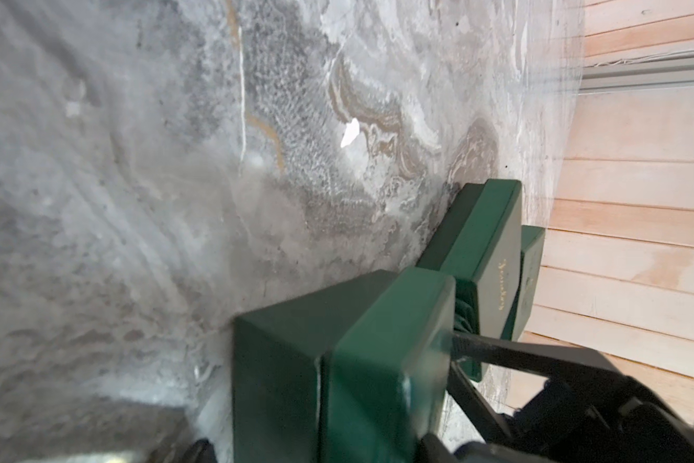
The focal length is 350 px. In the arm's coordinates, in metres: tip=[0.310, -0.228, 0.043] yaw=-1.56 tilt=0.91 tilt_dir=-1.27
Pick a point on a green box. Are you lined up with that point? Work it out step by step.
Green box: at (532, 235)
Spot straight below the gripper: (316, 451)
Error right in the image ≈ 0.275 m
Error up in the image ≈ 0.015 m
Image right, in the arm's axes = (cos(yaw), sin(yaw)) = (cos(-1.56), sin(-1.56)) = (0.011, -1.000)
Image up, in the arm's axes = (-sin(yaw), cos(yaw)) = (1.000, 0.011)
Move = error right × image right + error up × image up = 0.275 × (0.011, -1.000) + 0.015 × (1.000, 0.011) = (0.018, -0.275) m
Target = tip + move = (0.310, -0.228) + (0.018, -0.275) = (0.328, -0.503) m
Distance to move = √(0.018² + (-0.275)²) = 0.276 m
Lined up (within 0.02 m)? 0.276 ≥ 0.02, so no
